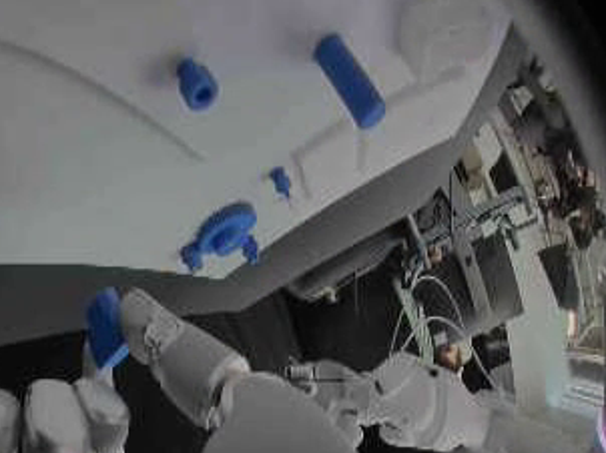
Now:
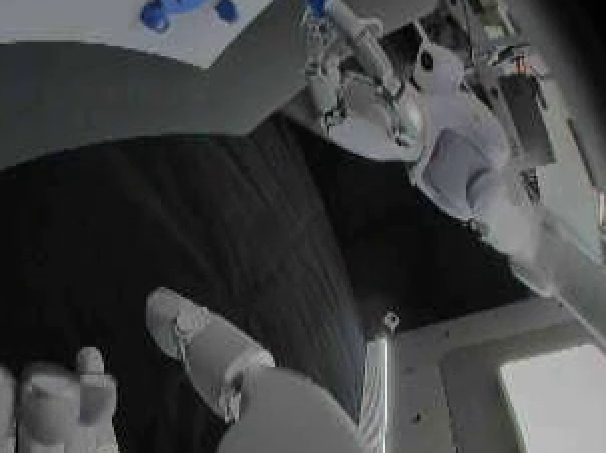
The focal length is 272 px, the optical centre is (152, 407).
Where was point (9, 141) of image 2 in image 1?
[42, 322]
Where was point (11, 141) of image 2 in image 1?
[44, 322]
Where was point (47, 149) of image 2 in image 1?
[72, 328]
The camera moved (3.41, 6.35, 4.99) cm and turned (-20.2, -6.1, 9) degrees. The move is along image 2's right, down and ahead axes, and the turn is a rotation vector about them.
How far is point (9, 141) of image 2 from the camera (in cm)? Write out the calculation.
In image 1: (42, 322)
Lens distortion: too large to triangulate
Depth: about 20.0 cm
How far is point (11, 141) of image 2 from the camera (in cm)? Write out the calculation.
In image 1: (44, 322)
Lens distortion: too large to triangulate
Depth: about 20.2 cm
